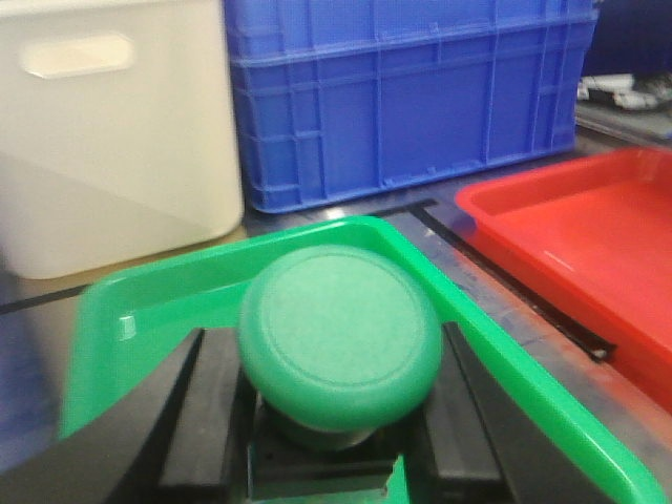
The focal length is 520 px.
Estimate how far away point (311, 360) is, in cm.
8.5
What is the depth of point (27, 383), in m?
0.37
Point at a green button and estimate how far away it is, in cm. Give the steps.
Position in the image: (339, 331)
Edge pixels: (238, 338), (440, 338)
Apparent size = 440 − 238 = 202 px
True size ≈ 3.6 cm
Depth = focal length × true size ÷ apparent size = 520 × 3.6 ÷ 202 = 9.3 cm
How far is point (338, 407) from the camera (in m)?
0.08
